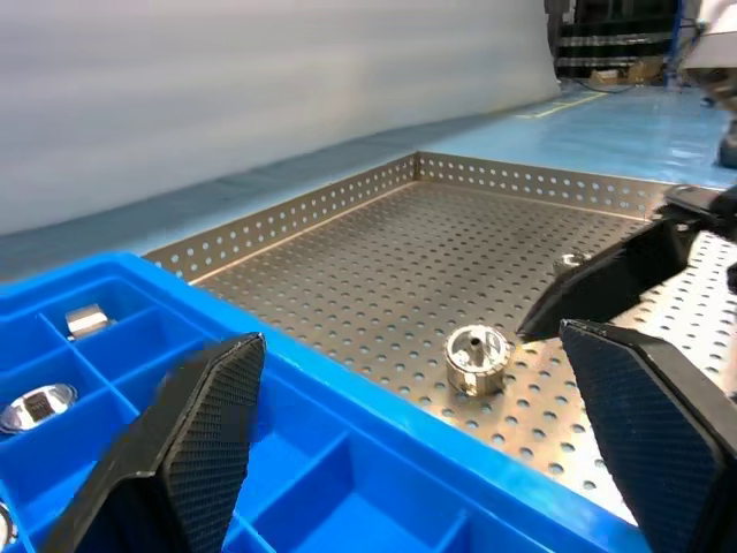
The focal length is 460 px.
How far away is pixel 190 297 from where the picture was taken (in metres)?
0.27

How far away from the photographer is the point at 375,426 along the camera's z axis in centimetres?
18.2

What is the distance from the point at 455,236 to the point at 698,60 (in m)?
0.32

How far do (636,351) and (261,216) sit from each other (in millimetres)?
428

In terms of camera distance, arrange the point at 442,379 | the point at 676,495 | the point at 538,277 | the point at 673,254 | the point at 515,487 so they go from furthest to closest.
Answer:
the point at 538,277 → the point at 442,379 → the point at 673,254 → the point at 515,487 → the point at 676,495

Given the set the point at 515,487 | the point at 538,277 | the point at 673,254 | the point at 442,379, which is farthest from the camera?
the point at 538,277

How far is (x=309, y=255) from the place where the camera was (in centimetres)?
45.2

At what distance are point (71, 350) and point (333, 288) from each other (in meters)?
0.20

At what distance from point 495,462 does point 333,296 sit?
0.781 ft

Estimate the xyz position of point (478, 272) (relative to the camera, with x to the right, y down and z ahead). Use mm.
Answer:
(95, -7, 395)

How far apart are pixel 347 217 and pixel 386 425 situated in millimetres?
384

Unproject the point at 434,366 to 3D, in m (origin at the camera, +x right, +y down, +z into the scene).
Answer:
(0.041, 0.055, 0.289)

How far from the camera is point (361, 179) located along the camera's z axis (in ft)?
1.87

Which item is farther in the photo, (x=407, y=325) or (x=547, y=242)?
(x=547, y=242)

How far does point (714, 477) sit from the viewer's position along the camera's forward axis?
0.06 m

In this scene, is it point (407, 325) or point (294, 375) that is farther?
point (407, 325)

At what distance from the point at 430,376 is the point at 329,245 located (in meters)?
0.22

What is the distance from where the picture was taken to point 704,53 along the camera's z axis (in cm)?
14.3

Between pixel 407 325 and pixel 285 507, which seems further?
pixel 407 325

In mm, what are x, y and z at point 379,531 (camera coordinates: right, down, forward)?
(4, 106, 190)

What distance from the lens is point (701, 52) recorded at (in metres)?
0.14

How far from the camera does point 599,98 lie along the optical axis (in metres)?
1.10

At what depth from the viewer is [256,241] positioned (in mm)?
468
